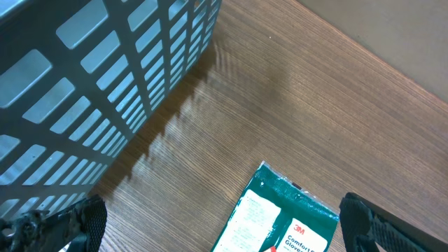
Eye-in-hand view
Which direction along each gripper axis, and how far, to get the fingertips on the grey basket at (99,54) (cm)? Answer: Travel 7.0 centimeters left, 5.3 centimeters up and 6.1 centimeters forward.
